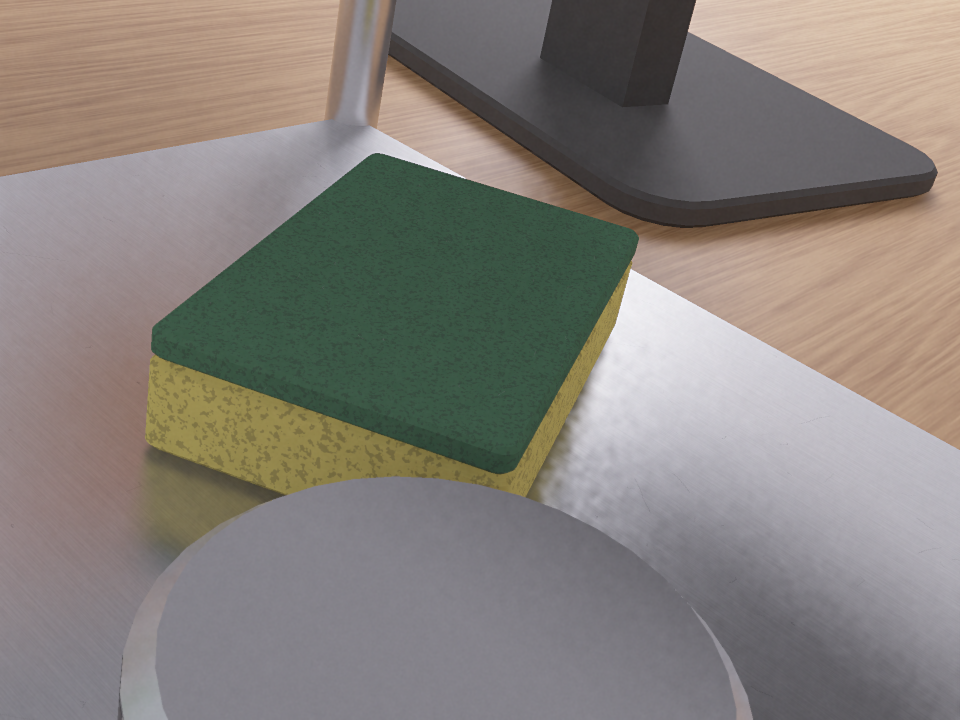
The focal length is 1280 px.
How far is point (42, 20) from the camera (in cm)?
49.6
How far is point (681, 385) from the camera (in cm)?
31.4
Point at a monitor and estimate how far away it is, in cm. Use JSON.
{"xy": [644, 124], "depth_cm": 49.2}
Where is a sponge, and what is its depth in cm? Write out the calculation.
Position in the image: (392, 336)
Opposite edges: (205, 285), (576, 397)
Span in pixels = √((576 - 205)² + (397 - 285)²) = 388 px
Real span ≈ 8.3 cm
Distance from the camera = focal length × real span / span in pixels = 1280 × 8.3 / 388 = 27.4 cm
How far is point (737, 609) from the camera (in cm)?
24.4
